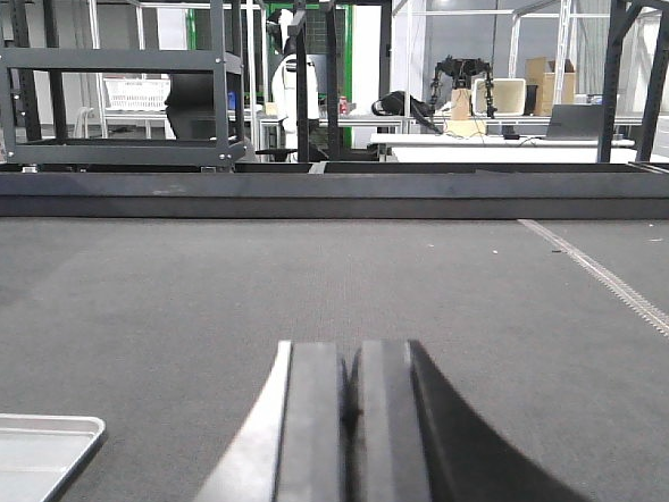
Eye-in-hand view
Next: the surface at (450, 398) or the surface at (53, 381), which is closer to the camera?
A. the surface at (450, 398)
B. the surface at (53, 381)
A.
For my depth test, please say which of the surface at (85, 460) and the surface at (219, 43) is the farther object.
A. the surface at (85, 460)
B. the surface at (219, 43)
B.
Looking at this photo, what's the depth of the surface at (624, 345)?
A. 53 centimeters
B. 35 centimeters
A.
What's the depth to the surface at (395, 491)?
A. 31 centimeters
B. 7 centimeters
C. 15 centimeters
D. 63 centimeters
B.
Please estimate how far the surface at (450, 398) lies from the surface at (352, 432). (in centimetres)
2 centimeters
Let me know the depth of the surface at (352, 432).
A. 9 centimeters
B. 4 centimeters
A.
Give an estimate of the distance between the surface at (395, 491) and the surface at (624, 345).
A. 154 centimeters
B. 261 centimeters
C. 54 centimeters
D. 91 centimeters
C.
